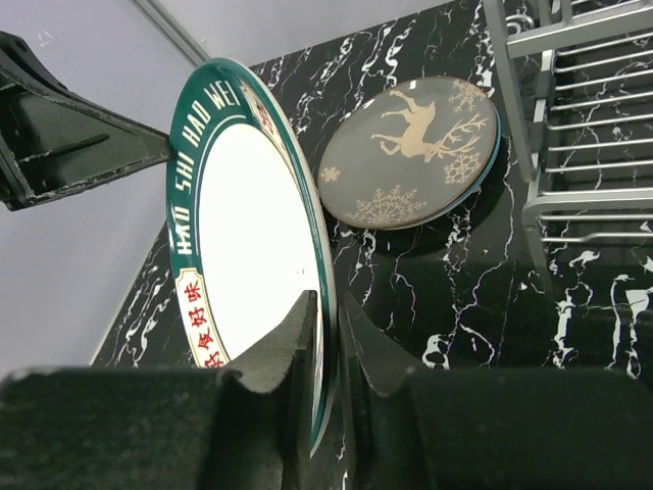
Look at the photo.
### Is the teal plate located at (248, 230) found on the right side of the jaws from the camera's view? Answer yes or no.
no

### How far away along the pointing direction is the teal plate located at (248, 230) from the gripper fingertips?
2.6 inches

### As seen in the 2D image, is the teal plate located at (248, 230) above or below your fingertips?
above

